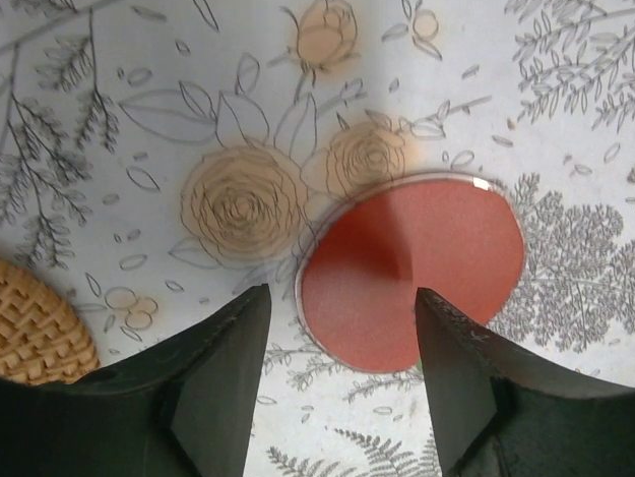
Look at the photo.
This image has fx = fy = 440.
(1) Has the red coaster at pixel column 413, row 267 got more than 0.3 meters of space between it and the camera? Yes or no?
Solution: no
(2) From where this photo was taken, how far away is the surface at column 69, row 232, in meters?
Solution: 0.135 meters
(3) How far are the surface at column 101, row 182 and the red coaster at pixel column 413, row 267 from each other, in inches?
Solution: 4.1 inches
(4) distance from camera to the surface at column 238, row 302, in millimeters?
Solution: 126 millimeters
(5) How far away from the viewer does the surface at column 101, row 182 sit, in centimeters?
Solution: 13.1 centimeters
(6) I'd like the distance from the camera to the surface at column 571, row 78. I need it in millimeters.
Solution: 139 millimeters
